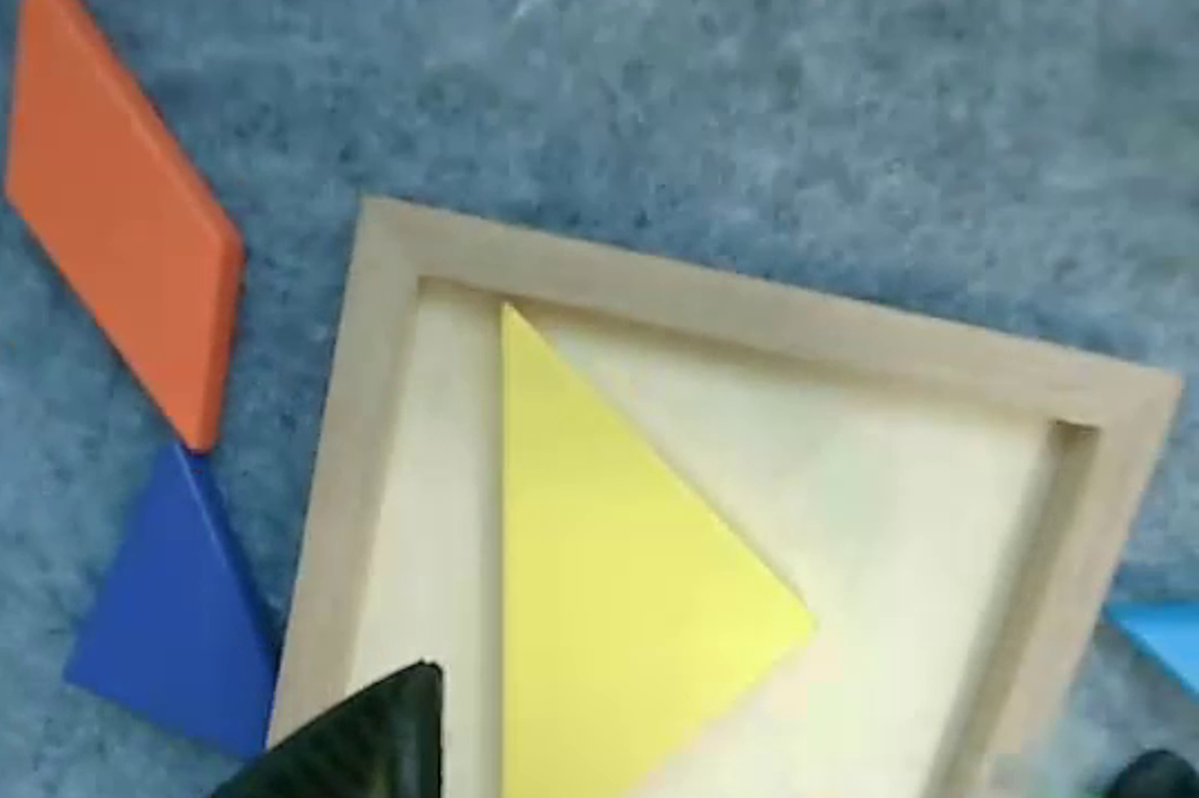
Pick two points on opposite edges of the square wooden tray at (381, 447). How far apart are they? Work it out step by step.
Physical size: about 12.1 cm
Edge pixels: (300, 555), (1052, 721)
Size in the image = sqrt((1052 - 300)^2 + (721 - 555)^2) = 770 px
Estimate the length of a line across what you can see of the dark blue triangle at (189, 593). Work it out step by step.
Physical size: about 2.8 cm
Edge pixels: (114, 560), (273, 631)
Size in the image = sqrt((273 - 114)^2 + (631 - 560)^2) = 174 px
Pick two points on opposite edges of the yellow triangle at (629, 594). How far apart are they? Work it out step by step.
Physical size: about 4.6 cm
Edge pixels: (502, 595), (798, 594)
Size in the image = sqrt((798 - 502)^2 + (595 - 594)^2) = 296 px
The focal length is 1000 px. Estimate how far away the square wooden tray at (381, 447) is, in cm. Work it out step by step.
Depth = focal length * physical size / size in the image = 1000 * 12.1 / 770 = 15.7 cm
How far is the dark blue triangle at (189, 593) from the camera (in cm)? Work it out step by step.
Depth = focal length * physical size / size in the image = 1000 * 2.8 / 174 = 16.1 cm
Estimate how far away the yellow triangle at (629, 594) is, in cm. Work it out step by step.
Depth = focal length * physical size / size in the image = 1000 * 4.6 / 296 = 15.5 cm
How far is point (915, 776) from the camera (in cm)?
16.1
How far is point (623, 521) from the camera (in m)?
0.15
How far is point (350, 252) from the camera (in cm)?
15.7
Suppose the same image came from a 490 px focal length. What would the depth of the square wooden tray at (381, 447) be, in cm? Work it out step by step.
Depth = focal length * physical size / size in the image = 490 * 12.1 / 770 = 7.7 cm
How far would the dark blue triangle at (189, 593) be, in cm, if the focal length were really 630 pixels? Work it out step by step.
Depth = focal length * physical size / size in the image = 630 * 2.8 / 174 = 10.1 cm
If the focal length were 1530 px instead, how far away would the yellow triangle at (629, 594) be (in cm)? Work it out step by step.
Depth = focal length * physical size / size in the image = 1530 * 4.6 / 296 = 23.8 cm
